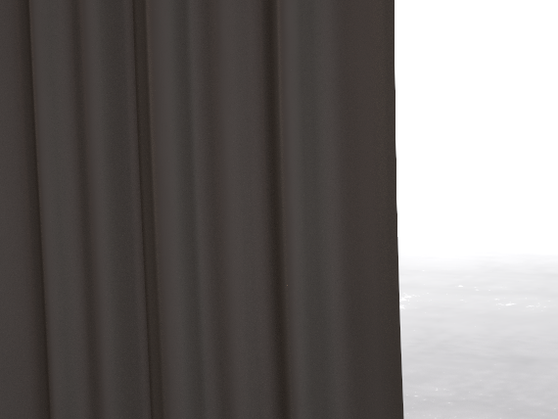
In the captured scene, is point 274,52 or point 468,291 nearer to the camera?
point 274,52

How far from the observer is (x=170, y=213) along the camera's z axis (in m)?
0.68

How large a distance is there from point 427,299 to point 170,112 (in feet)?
14.6

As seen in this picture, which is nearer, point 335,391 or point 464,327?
point 335,391

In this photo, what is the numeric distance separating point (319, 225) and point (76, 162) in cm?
23

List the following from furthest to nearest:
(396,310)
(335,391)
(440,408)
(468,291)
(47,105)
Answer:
(468,291), (440,408), (47,105), (335,391), (396,310)

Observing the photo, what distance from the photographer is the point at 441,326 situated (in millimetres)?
4316

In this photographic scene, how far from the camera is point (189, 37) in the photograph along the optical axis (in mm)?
681

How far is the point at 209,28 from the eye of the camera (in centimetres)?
68

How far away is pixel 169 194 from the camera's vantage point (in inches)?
26.9

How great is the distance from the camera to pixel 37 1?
2.35 ft

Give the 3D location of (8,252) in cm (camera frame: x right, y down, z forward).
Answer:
(-24, 4, 77)

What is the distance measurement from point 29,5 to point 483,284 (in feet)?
16.2

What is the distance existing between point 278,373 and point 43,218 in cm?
24

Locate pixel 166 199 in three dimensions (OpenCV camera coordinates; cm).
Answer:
(-9, -1, 68)

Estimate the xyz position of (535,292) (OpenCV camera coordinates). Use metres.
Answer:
(1.51, 0.49, 5.12)

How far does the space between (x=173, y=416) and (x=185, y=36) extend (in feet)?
1.00

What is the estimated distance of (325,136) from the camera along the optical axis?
0.64 metres

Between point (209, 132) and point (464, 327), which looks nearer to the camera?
point (209, 132)

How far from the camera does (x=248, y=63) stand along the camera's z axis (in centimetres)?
67

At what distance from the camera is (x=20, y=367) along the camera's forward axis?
775mm

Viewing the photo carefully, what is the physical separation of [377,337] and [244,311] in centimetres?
11

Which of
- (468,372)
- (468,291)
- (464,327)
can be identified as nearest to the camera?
(468,372)
